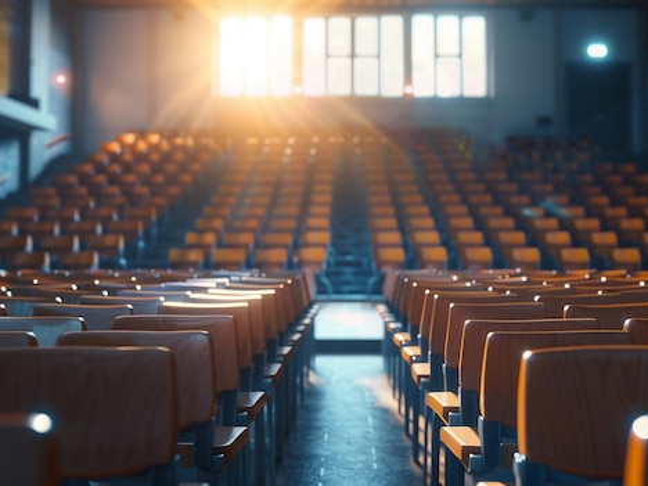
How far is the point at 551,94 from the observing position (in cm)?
1238

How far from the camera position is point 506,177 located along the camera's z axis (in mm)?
9622

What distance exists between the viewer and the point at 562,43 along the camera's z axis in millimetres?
12328

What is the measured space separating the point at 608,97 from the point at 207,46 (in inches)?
295

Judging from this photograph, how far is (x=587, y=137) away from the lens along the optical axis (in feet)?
37.8

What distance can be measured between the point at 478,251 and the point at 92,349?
6.09m

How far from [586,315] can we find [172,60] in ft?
39.0

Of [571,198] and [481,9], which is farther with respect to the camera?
[481,9]

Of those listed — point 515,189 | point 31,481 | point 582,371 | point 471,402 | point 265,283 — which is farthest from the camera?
point 515,189

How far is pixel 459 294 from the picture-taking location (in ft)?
8.83

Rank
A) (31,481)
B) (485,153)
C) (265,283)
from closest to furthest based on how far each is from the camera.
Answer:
(31,481), (265,283), (485,153)

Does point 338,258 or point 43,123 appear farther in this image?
point 43,123

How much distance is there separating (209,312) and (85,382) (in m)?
0.96

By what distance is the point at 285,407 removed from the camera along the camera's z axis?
3.11 m

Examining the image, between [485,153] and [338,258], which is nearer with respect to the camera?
[338,258]

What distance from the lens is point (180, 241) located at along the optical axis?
8353mm

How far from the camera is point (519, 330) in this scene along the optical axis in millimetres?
1702

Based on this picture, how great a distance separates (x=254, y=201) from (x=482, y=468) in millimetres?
7356

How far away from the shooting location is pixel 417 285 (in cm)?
331

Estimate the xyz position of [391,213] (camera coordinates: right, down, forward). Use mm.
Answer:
(795, -344, 8120)

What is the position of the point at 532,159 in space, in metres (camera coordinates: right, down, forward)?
(3.29, -1.31, 10.80)

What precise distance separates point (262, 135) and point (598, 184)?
5721mm

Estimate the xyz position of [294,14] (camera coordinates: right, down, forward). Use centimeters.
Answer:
(-55, -421, 1272)
